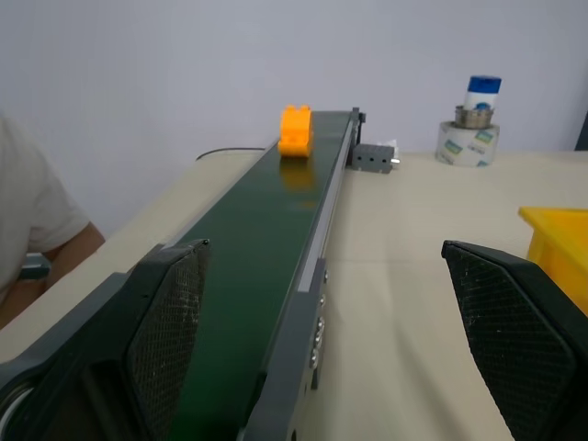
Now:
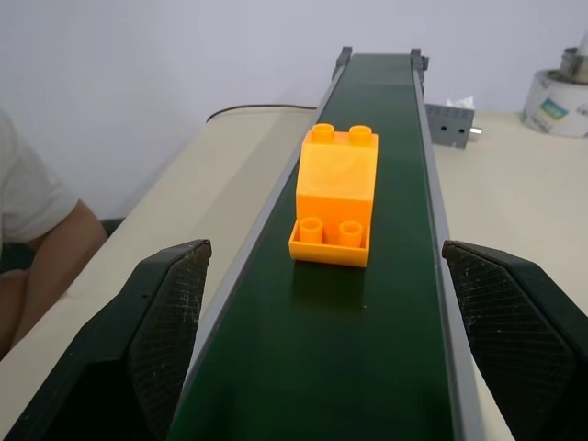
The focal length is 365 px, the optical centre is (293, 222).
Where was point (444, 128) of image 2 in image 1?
[372, 159]
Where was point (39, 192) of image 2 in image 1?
[60, 212]
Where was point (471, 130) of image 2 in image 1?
[392, 161]
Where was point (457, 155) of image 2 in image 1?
[383, 179]
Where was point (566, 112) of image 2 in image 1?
[461, 148]
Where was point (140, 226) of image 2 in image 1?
[146, 218]
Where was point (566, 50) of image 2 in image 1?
[457, 107]
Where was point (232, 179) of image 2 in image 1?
[215, 192]
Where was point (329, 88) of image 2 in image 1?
hidden
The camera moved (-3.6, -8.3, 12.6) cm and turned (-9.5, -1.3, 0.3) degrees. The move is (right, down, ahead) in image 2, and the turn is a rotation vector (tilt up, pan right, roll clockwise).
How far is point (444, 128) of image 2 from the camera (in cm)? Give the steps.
Same point in image 1: (372, 159)
Lens distortion: small
Without the rotation = (372, 159) rotated by (9.5, 1.3, -0.3) degrees = (384, 93)
Shift in x = 384 - 444 = -60 px
Pixels from centre = 384 - 293 = 91 px
Depth = (focal length * move right - pixels from centre * move ahead) / shift = (365 * (-3.6) - 91 * 12.6) / (-60) = (-1314 - 1146.6) / (-60) = -2460.6 / (-60) = 41.0 cm
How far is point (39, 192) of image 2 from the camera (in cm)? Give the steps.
Same point in image 1: (60, 212)
Lens distortion: small
Without the rotation = (60, 212) rotated by (9.5, 1.3, -0.3) degrees = (67, 152)
Shift in y = 152 - 192 = -40 px
Pixels from centre = 152 - 222 = -70 px
Depth = (focal length * move down - pixels from centre * move ahead) / shift = (365 * (-8.3) - (-70) * 12.6) / (-40) = (-3029.5 - (-882)) / (-40) = -2147.5 / (-40) = 53.7 cm
